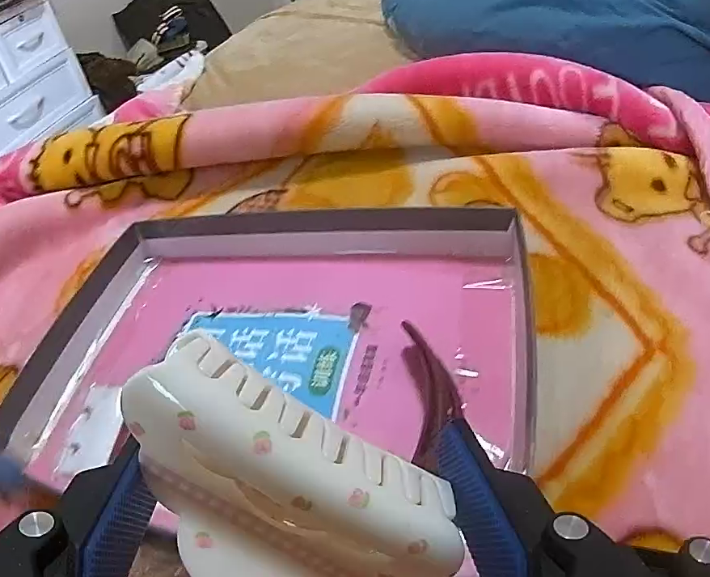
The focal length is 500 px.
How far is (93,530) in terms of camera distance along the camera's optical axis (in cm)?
6.9

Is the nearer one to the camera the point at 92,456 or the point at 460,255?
the point at 92,456

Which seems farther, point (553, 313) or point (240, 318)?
point (240, 318)

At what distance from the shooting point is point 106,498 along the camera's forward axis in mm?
78

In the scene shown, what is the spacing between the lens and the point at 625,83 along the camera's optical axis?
14.73 inches

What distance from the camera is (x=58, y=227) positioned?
1.486 ft

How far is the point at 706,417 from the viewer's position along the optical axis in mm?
207

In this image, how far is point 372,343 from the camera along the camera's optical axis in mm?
293

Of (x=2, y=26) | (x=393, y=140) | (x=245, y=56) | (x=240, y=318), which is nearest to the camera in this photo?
(x=240, y=318)

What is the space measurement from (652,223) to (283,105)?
1.087 ft

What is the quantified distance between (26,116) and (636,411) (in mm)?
1589

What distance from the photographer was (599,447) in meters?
0.219

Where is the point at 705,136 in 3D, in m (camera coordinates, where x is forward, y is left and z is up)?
(0.323, -0.294, 0.126)

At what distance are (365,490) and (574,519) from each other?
4.0cm

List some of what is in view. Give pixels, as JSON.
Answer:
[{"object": "dark red clip", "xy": [424, 392]}, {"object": "shallow box", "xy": [524, 337]}]

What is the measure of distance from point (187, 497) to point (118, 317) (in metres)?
0.307

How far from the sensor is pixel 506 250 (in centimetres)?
32.4

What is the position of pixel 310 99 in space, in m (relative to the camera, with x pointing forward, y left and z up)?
(0.436, 0.039, 0.175)
